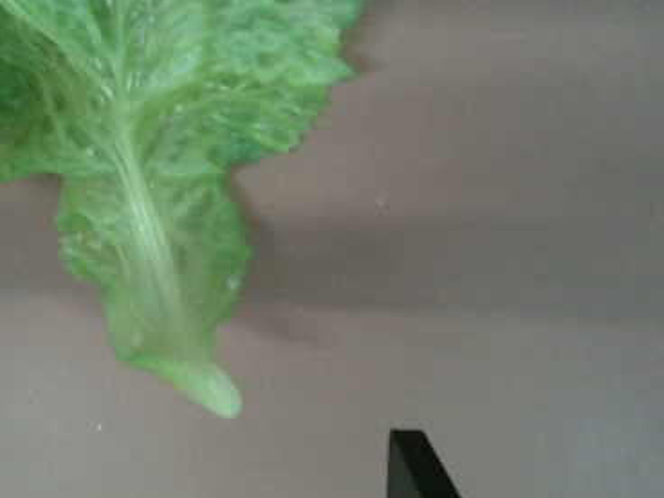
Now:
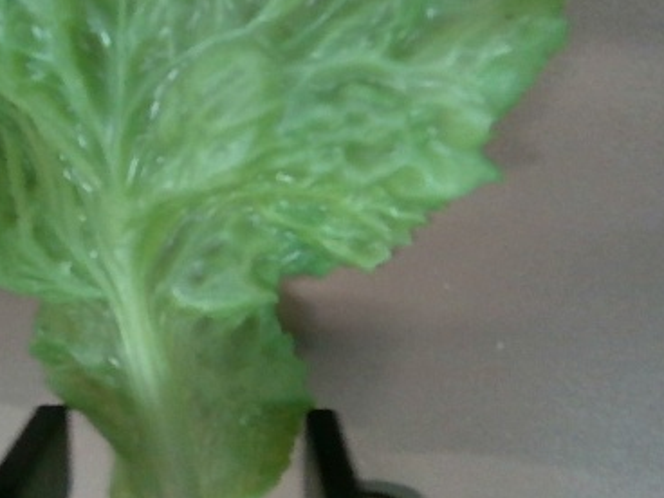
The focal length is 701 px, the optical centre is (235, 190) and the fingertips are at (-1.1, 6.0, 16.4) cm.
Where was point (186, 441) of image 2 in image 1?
[171, 275]
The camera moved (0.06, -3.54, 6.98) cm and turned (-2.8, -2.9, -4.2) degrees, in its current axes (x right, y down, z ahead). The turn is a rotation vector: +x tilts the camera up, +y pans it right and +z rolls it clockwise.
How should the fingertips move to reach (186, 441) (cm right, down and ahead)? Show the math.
In image 1: (171, 275)
Lens distortion: small
Without the rotation = (171, 275) rotated by (2.8, 2.9, 4.2) degrees = (202, 237)
Shift in y = 237 - 441 = -204 px
Pixels from centre = 237 - 190 = 47 px
Depth = (focal length * move down - pixels from centre * move ahead) / shift = (701 * (-3.54) - 47 * 6.98) / (-204) = (-2481.54 - 328.06) / (-204) = -2809.6 / (-204) = 13.8 cm
Right of the camera = (x - centre x) * depth / focal length = (186 - 235) * 13.8 / 701 = -1.0 cm
Down from the camera = (y - centre y) * depth / focal length = (441 - 190) * 13.8 / 701 = 4.9 cm
Offset = (right, down, depth) - fingertips = (-1.0, 4.9, 13.8) - (-1.1, 6.0, 16.4) = (0.1, -1.1, -2.6) cm
Between the fingers? maybe
